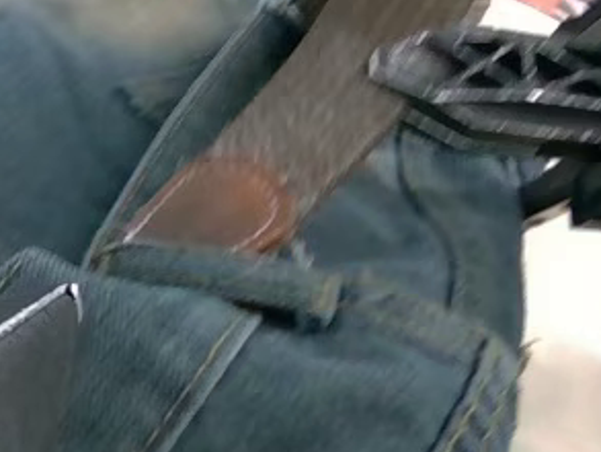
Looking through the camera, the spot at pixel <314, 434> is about fifteen centimetres away.
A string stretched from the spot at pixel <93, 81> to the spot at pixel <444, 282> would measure thirteen centimetres.
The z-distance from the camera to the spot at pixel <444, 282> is twenty-two centimetres.
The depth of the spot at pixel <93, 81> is twenty-six centimetres.
